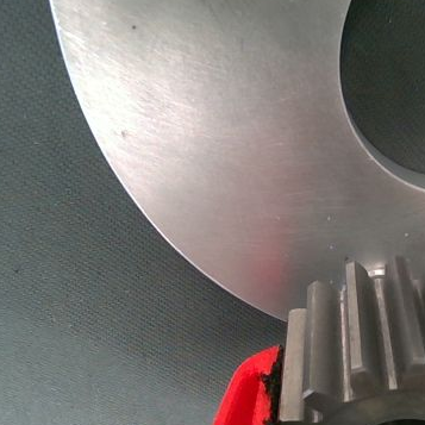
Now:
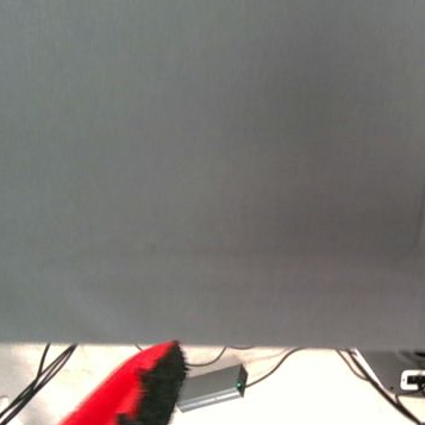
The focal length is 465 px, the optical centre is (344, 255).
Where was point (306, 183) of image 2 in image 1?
out of view
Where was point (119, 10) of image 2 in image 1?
out of view
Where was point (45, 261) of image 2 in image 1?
out of view
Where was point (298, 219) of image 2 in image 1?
out of view
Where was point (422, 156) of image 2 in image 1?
out of view
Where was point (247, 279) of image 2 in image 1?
out of view
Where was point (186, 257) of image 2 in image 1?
out of view
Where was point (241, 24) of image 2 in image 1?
out of view
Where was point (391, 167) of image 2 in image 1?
out of view
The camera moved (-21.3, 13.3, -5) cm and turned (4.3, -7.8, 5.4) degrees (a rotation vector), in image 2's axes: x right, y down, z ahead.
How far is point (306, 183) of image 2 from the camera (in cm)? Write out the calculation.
Same point in image 1: out of view, so can't triangulate
Depth ≈ 20.5 cm
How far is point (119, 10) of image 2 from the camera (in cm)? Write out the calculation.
Same point in image 1: out of view, so can't triangulate
Depth ≈ 16.7 cm
